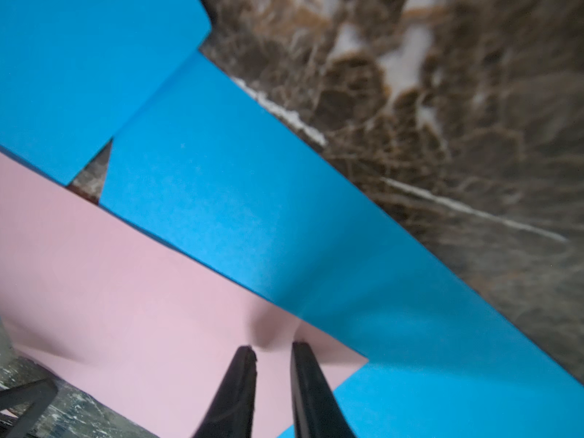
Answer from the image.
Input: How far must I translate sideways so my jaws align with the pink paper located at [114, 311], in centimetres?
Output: Left: 7.1 cm
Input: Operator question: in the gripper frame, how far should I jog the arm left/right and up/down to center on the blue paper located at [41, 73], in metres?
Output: Left: 0.063 m and up: 0.091 m
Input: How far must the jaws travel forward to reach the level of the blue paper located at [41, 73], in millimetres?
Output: 12 mm
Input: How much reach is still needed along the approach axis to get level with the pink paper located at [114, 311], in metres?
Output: 0.018 m
